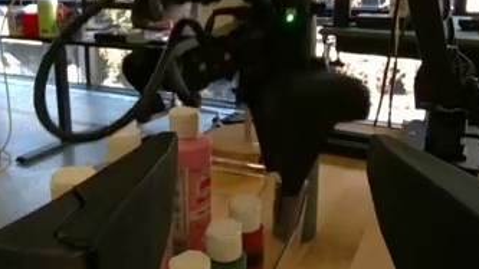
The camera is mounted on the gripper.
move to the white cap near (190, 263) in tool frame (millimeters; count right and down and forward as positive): -36, 166, 146
